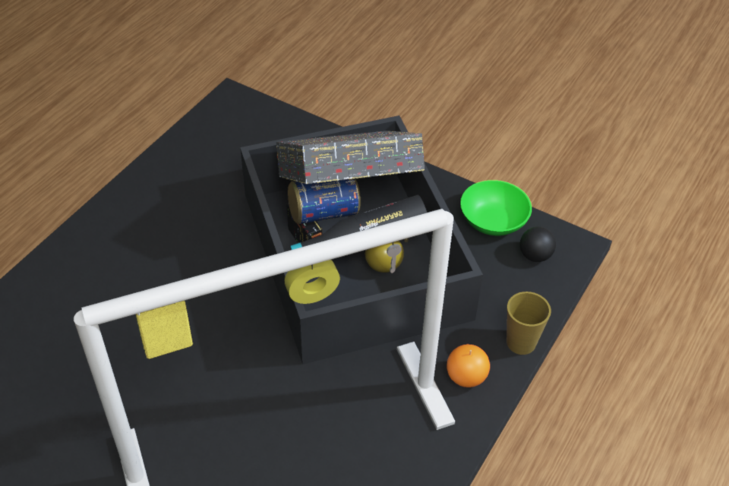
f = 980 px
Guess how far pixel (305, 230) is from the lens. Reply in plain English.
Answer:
Around 1.68 m.
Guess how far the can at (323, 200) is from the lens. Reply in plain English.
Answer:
Around 1.65 m.
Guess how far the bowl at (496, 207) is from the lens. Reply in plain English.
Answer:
Around 1.81 m.
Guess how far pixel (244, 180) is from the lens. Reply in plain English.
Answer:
Around 1.79 m.
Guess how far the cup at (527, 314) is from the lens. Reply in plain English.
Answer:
Around 1.60 m.
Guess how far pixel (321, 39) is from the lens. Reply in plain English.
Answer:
Around 3.60 m.
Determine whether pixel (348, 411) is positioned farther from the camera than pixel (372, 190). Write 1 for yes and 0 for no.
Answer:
0
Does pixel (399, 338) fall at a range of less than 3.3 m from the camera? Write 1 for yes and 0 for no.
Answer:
1
